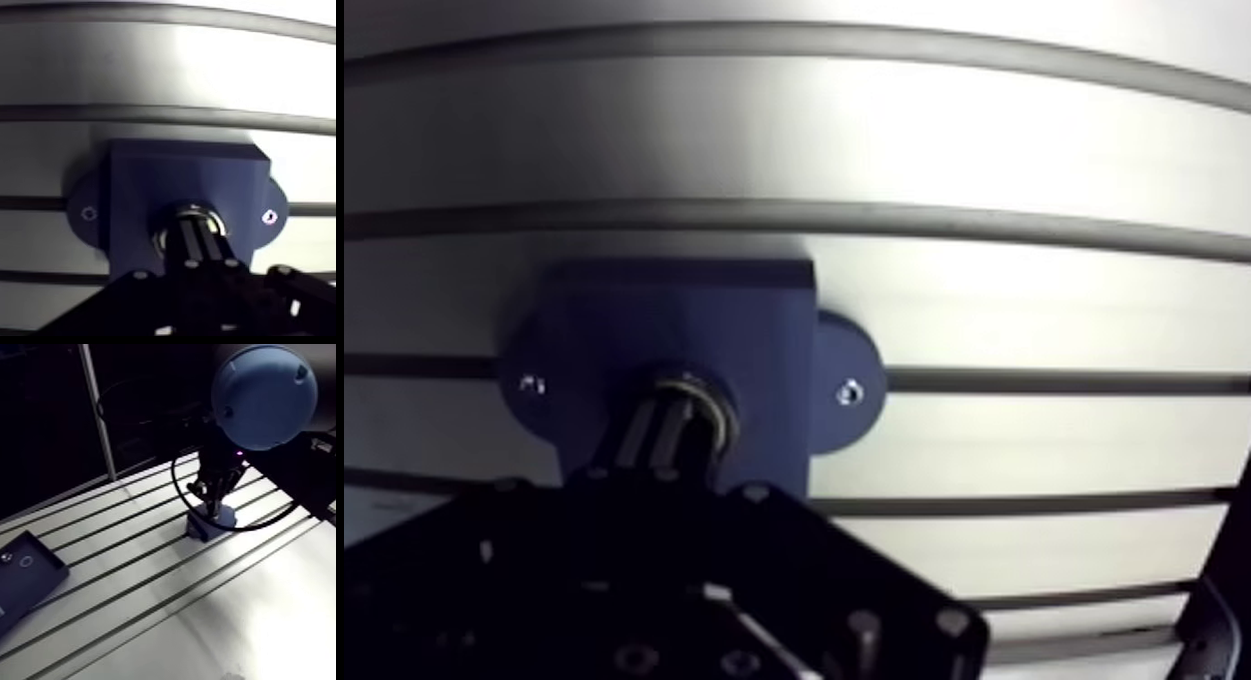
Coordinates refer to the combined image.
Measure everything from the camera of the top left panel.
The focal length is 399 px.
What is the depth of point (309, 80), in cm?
18.1
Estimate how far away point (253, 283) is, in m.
0.12
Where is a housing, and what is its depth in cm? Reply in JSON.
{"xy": [183, 170], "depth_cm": 17.8}
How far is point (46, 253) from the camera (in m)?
0.23
